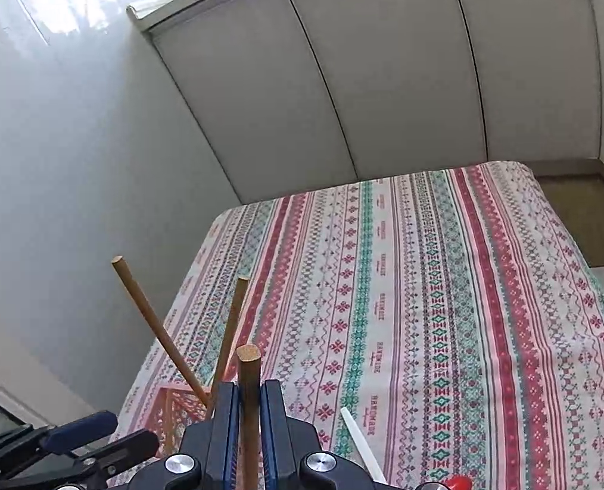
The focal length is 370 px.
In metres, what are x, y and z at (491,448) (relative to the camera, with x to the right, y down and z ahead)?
(0.178, 0.171, 0.260)

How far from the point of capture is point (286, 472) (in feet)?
0.234

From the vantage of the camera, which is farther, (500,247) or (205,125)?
(205,125)

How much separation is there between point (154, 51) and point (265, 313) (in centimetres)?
84.6

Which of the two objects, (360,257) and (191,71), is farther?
(191,71)

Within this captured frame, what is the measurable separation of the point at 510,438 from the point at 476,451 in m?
0.035

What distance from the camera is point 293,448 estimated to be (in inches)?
3.23

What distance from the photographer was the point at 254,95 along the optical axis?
0.972 meters

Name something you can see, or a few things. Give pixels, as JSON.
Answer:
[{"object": "brown chopstick", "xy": [248, 428]}]

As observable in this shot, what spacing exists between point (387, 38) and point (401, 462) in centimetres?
89.8

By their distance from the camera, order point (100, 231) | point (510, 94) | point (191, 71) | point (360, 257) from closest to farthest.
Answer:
point (360, 257) → point (100, 231) → point (510, 94) → point (191, 71)

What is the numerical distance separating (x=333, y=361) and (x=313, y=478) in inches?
13.27

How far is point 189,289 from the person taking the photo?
57.3cm

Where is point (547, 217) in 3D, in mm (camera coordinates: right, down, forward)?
(353, -52, 441)

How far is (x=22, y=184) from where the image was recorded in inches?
19.33

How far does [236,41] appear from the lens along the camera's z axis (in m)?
0.865

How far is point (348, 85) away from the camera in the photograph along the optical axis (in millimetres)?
911

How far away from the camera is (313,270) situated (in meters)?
0.518
